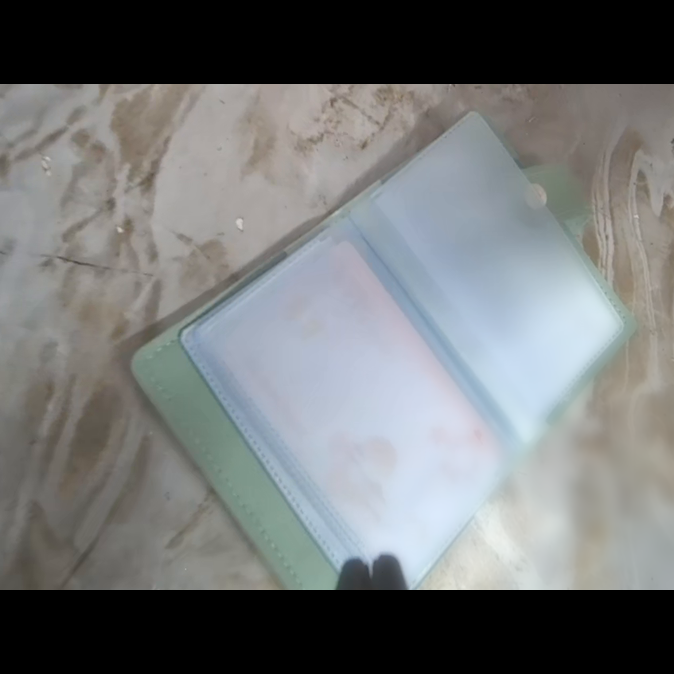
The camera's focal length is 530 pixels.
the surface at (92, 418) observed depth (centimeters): 15.8
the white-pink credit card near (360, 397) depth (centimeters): 16.9
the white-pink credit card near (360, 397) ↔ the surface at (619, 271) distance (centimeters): 13.1
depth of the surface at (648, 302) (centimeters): 22.2
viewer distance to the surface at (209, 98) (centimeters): 18.2
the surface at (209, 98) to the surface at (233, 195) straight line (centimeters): 3.4
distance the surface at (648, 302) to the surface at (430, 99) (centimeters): 12.3
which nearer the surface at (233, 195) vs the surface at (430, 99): surface at (233, 195)
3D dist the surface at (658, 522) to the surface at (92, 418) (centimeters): 20.3
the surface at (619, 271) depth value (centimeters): 22.1
